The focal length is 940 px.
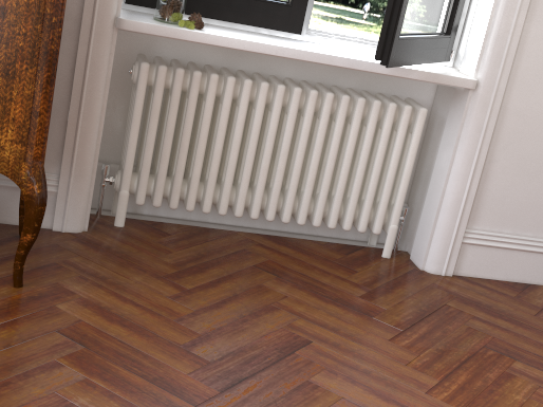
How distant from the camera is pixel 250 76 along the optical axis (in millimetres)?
4227

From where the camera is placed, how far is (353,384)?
122 inches

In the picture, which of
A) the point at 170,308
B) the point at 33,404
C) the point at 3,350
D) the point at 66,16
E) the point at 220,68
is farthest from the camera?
the point at 220,68

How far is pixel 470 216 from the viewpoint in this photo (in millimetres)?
4264

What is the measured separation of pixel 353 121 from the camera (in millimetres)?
4125

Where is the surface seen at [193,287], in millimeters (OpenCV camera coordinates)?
(-298, 320, 3588)

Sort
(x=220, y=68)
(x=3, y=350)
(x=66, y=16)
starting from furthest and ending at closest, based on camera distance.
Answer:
(x=220, y=68)
(x=66, y=16)
(x=3, y=350)

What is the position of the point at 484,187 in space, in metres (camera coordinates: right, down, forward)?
(0.96, -0.07, 4.23)

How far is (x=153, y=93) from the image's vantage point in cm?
391

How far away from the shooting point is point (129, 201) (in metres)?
4.27

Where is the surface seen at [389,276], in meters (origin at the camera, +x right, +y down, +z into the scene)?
(0.52, 0.32, 4.15)

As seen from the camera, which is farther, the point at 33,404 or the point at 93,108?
the point at 93,108

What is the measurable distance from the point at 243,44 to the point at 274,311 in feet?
3.51

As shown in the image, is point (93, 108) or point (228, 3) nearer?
point (93, 108)

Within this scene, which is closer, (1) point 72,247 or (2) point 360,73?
(1) point 72,247

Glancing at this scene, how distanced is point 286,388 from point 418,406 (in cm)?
44

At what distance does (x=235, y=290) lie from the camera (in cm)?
364

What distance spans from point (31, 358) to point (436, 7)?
223 centimetres

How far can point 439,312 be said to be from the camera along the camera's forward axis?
12.7 feet

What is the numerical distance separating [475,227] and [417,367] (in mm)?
1157

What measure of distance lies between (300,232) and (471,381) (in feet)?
4.65

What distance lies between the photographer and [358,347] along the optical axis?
3.38m

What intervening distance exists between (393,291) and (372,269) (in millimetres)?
233
